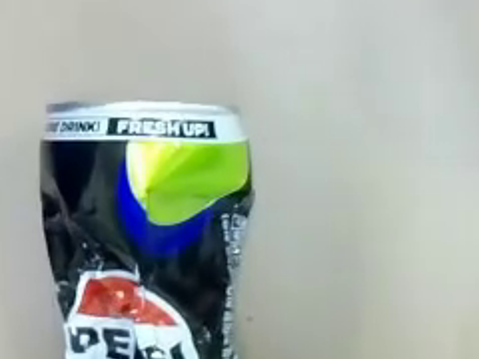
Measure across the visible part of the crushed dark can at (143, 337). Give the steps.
Physical size ≈ 4.7 cm
Opposite edges: (65, 339), (232, 336)
Size in pixels = √((232 - 65)² + (339 - 336)²) = 167 px
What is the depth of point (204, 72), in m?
0.221
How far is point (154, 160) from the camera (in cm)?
17.3
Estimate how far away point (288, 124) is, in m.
0.222
